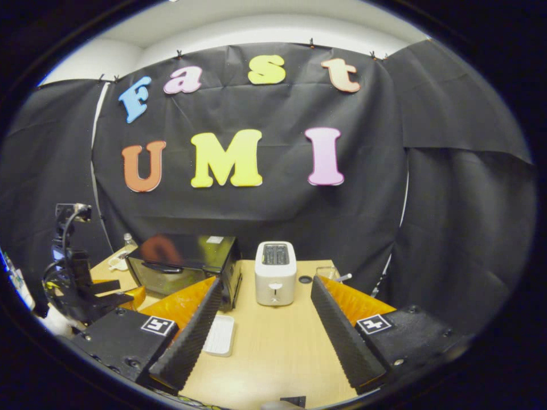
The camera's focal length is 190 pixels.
Depth to the spot at [307, 105], please. 744 millimeters
Depth to the spot at [399, 231], please. 793 millimeters
Depth to the spot at [377, 296], please. 861 millimeters
Depth to the spot at [130, 223], please. 852 millimeters
Depth to the spot at [272, 187], please. 817 millimeters
